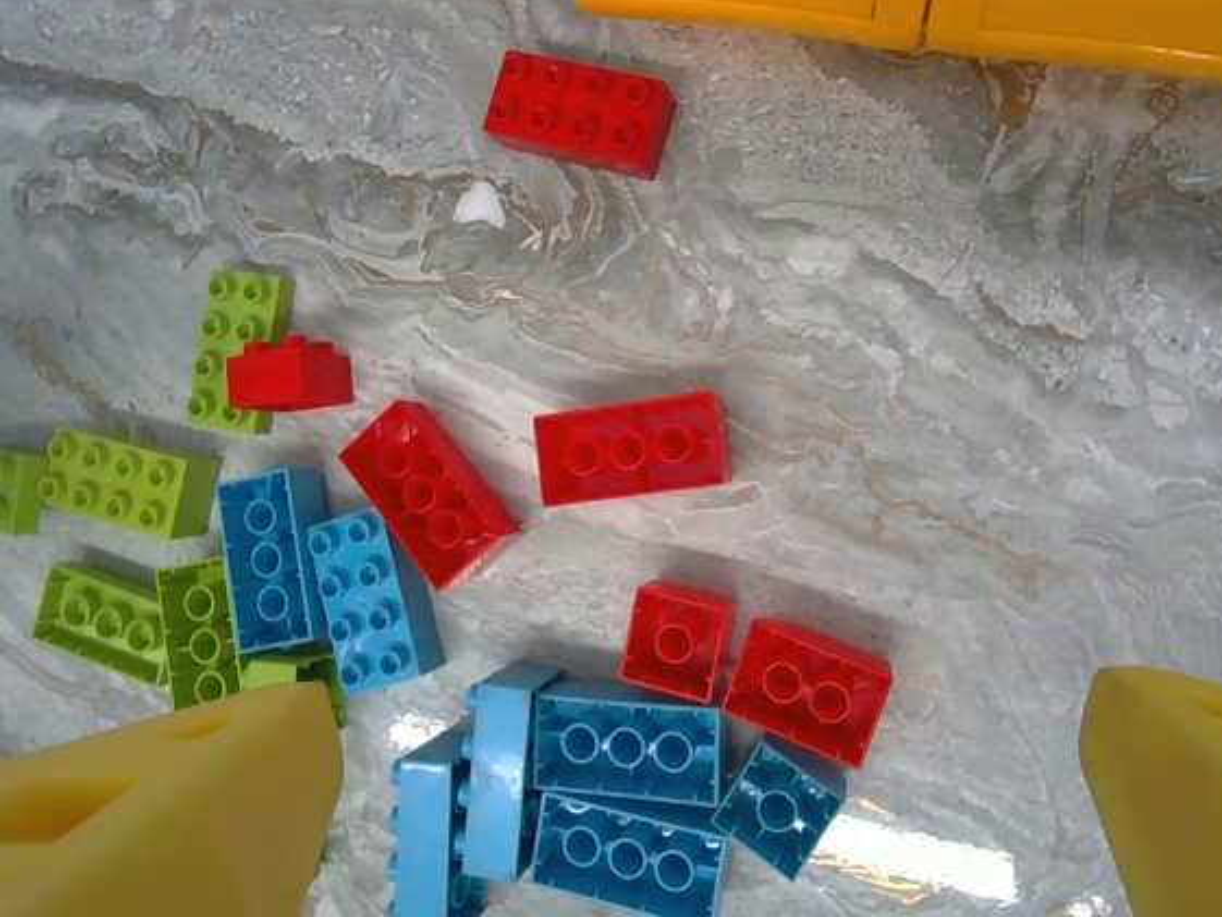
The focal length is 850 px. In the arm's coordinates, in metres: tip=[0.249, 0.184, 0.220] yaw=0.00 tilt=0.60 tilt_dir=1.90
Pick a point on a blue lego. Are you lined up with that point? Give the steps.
Blue lego: at (384, 632)
Where the gripper would land if lowered straight down: (834, 566)
Offset right in the picture ≈ -0.159 m
Offset up in the picture ≈ -0.022 m
Picture right, in the arm's axes = (cos(yaw), sin(yaw)) = (cos(0.00), sin(0.00)) = (1.000, 0.000)
Picture up, in the arm's axes = (-sin(yaw), cos(yaw)) = (0.000, 1.000)
Move = offset right * picture right + offset up * picture up = -0.159 * (1.000, 0.000) + (-0.022) * (0.000, 1.000) = (-0.159, -0.022) m
Target = tip + move = (0.249, 0.184) + (-0.159, -0.022) = (0.090, 0.162) m
Distance to move = sqrt((-0.159)^2 + (-0.022)^2) = 0.161 m
Lined up (within 0.02 m)? 0.161 >= 0.02, so no
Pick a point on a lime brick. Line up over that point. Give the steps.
Lime brick: at (99, 617)
Where the gripper would land if lowered straight down: (834, 566)
Offset right in the picture ≈ -0.291 m
Offset up in the picture ≈ -0.019 m
Picture right, in the arm's axes = (cos(yaw), sin(yaw)) = (cos(0.00), sin(0.00)) = (1.000, 0.000)
Picture up, in the arm's axes = (-sin(yaw), cos(yaw)) = (0.000, 1.000)
Move = offset right * picture right + offset up * picture up = -0.291 * (1.000, 0.000) + (-0.019) * (0.000, 1.000) = (-0.291, -0.019) m
Target = tip + move = (0.249, 0.184) + (-0.291, -0.019) = (-0.042, 0.165) m
Distance to move = sqrt((-0.291)^2 + (-0.019)^2) = 0.292 m
Lined up before moving (within 0.02 m)? 0.292 >= 0.02, so no
